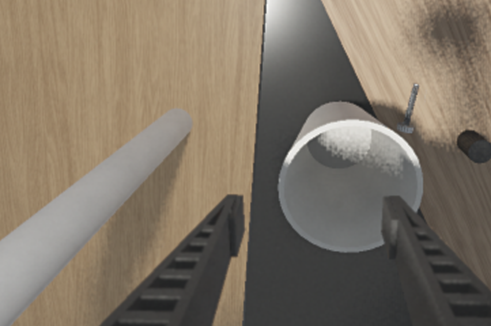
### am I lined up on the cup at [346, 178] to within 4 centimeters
no

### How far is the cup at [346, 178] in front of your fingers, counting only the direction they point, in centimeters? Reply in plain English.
Along the tool axis, the cup at [346, 178] sits beyond the tool tip by 12.7 centimeters.

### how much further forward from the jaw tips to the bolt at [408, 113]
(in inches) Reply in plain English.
In the pointing direction, the distance still to close between the jaws and the bolt at [408, 113] is 5.5 inches.

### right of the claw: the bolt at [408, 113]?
yes

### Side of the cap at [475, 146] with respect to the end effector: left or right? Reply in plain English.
To grasp the cap at [475, 146], the jaws have to slide right.

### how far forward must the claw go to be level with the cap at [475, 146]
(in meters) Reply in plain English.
Moving straight along its axis, the tool tip reaches the level of the cap at [475, 146] after 0.124 meters.

